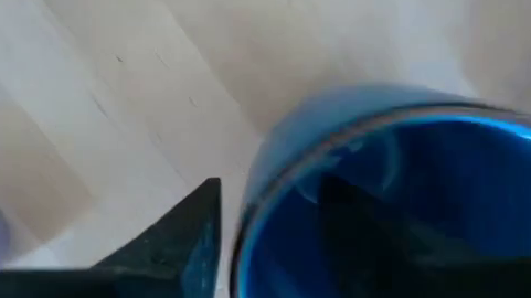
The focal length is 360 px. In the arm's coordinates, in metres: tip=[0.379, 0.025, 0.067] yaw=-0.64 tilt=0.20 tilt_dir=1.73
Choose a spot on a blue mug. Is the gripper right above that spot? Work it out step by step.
Blue mug: at (501, 170)
Spot straight below the gripper: (268, 197)
Error right in the picture ≈ 0.071 m
Error up in the picture ≈ 0.008 m
Picture right, in the arm's axes = (cos(yaw), sin(yaw)) = (cos(-0.64), sin(-0.64)) = (0.802, -0.597)
Picture up, in the arm's axes = (-sin(yaw), cos(yaw)) = (0.597, 0.802)
Move = error right × picture right + error up × picture up = 0.071 × (0.802, -0.597) + 0.008 × (0.597, 0.802) = (0.062, -0.036) m
Target = tip + move = (0.379, 0.025) + (0.062, -0.036) = (0.441, -0.011) m
Distance to move = √(0.062² + (-0.036)²) = 0.072 m
Lined up (within 0.02 m)? 0.072 ≥ 0.02, so no
